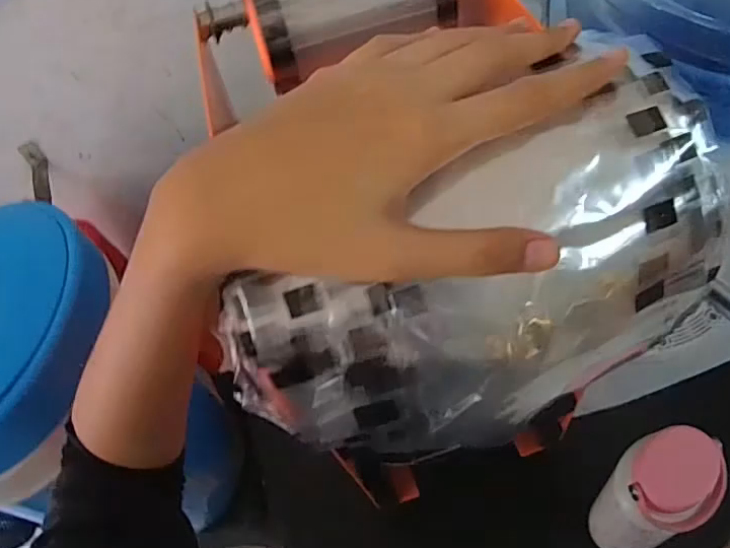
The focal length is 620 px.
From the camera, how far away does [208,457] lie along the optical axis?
880 mm

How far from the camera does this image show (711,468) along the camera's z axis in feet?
1.377

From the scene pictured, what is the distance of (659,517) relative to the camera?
16.90 inches

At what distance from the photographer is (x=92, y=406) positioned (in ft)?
0.959

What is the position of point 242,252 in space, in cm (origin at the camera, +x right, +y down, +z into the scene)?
(-3.9, -0.6, 19.8)

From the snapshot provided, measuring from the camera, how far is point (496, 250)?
19.4 cm

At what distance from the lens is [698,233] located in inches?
8.60

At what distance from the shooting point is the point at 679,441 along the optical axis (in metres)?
0.428

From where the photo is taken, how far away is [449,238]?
19.1cm

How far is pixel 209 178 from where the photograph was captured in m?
0.196
